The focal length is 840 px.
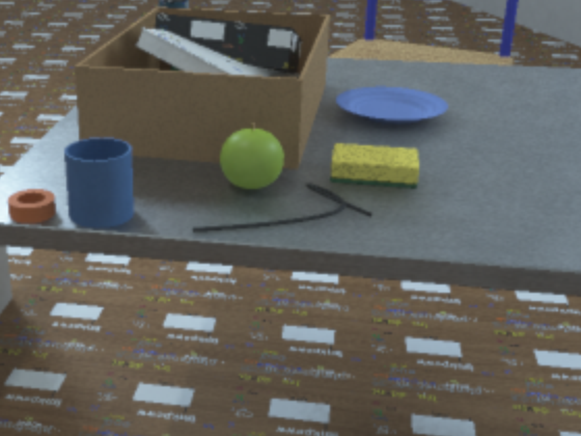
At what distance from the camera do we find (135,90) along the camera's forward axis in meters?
1.074

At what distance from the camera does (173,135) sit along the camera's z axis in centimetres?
109.5

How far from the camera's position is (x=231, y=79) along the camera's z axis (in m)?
1.053

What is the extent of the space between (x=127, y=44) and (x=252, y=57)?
201mm

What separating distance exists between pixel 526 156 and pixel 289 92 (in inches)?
13.57

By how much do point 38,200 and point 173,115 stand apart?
22.5 cm

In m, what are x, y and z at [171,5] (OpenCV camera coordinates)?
(-0.206, -0.369, 1.426)

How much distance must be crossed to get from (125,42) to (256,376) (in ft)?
2.524

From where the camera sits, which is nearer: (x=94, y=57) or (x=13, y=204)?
(x=13, y=204)

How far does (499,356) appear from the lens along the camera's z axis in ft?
6.029

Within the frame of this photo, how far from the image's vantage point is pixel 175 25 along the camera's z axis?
48.81 inches

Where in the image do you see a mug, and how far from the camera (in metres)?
[98, 181], 0.889 metres

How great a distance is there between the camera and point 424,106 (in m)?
1.329

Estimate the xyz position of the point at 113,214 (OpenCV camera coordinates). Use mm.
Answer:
(-196, -3, 911)

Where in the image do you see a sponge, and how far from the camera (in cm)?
[374, 165], 104.3 cm

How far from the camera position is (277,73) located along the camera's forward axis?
4.176ft

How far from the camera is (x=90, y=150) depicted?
0.944 m
